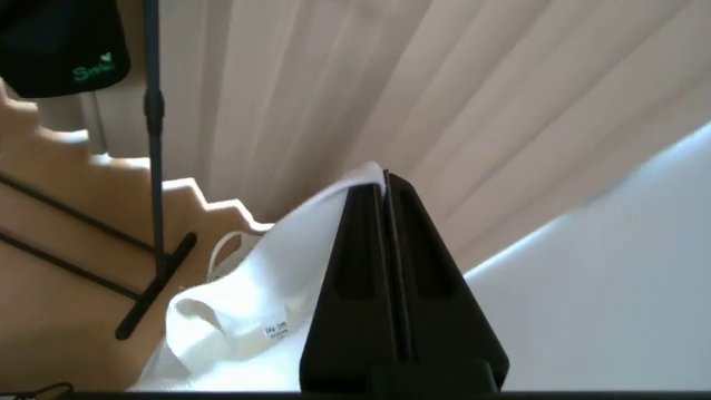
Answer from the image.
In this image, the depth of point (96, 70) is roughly 31.5 inches.
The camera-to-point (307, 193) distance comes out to 50.8 inches.
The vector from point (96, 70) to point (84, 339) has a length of 30.8 inches.
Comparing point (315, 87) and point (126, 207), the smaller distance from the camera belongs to point (315, 87).
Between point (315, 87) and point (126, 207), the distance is 35.0 inches.
